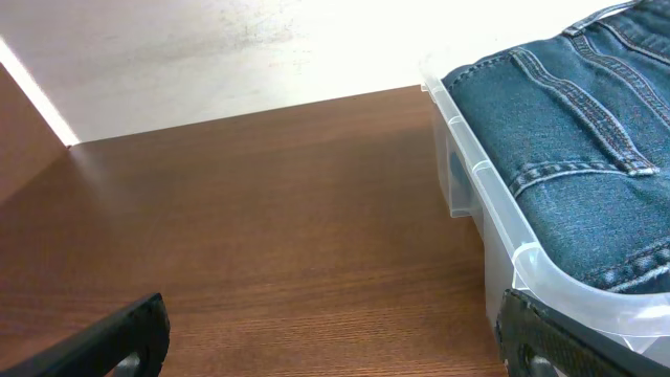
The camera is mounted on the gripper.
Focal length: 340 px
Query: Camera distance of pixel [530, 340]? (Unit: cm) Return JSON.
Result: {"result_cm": 8.0}
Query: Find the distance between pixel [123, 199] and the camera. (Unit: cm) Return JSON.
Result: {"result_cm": 47.2}
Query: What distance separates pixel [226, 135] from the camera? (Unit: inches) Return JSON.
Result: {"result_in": 22.5}
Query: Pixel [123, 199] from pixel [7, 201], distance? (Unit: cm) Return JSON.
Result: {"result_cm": 22.7}
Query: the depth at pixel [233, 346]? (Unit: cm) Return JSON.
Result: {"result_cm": 26.6}
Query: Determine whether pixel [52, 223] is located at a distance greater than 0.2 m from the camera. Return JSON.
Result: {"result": true}
